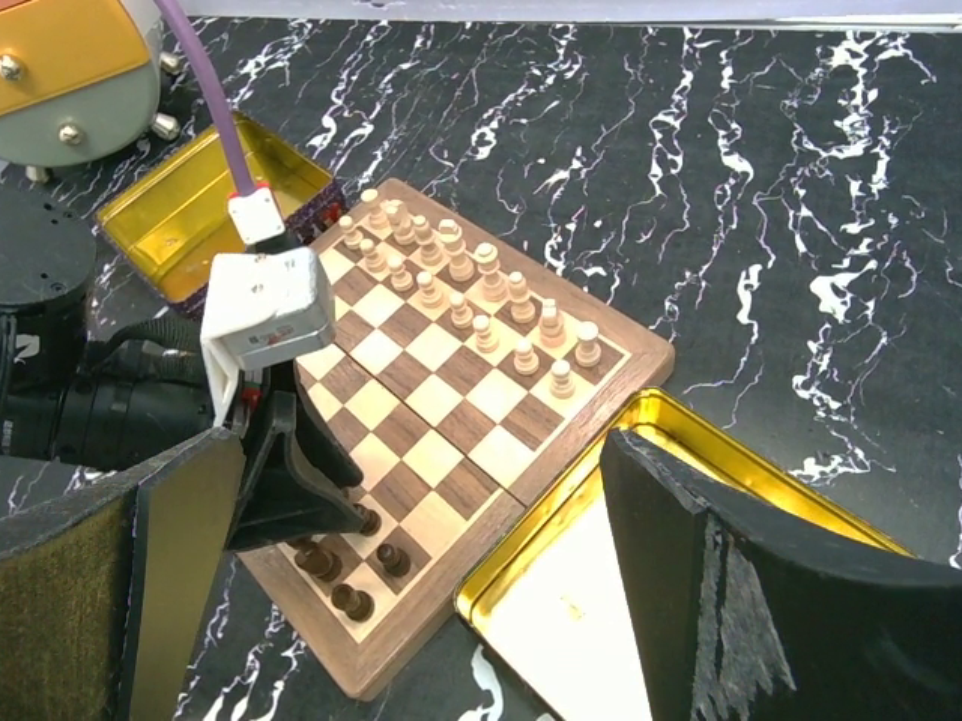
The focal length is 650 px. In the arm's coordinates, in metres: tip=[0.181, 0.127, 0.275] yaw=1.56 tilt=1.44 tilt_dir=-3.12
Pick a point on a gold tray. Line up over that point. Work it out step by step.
Gold tray: pixel (564, 600)
Going straight down, the gripper lands at: (546, 640)
Error right in the image ≈ 0.012 m
Error up in the image ≈ 0.021 m
Image right, in the arm's axes = (cos(yaw), sin(yaw)) = (cos(1.56), sin(1.56)) = (0.011, 1.000)
Image up, in the arm's axes = (-sin(yaw), cos(yaw)) = (-1.000, 0.011)
Move = error right × image right + error up × image up = 0.012 × (0.011, 1.000) + 0.021 × (-1.000, 0.011) = (-0.021, 0.012) m
Target = tip + move = (0.181, 0.127) + (-0.021, 0.012) = (0.160, 0.139) m
Length of the move = √((-0.021)² + 0.012²) = 0.024 m
Lined up before the move (within 0.02 m)? 0.024 ≥ 0.02, so no
